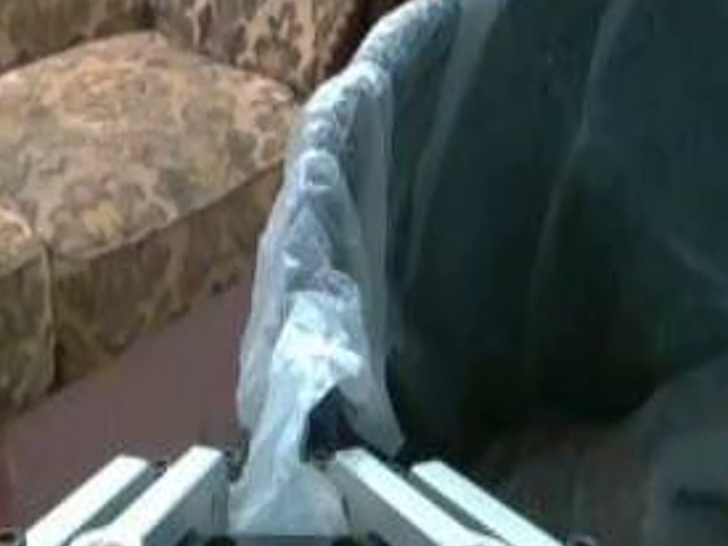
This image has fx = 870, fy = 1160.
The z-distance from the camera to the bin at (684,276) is 32 centimetres.
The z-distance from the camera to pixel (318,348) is 20 centimetres.
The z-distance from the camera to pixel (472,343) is 32 centimetres.
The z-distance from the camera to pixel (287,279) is 22 centimetres.
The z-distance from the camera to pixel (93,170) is 130 centimetres.
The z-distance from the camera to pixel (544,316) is 32 centimetres.
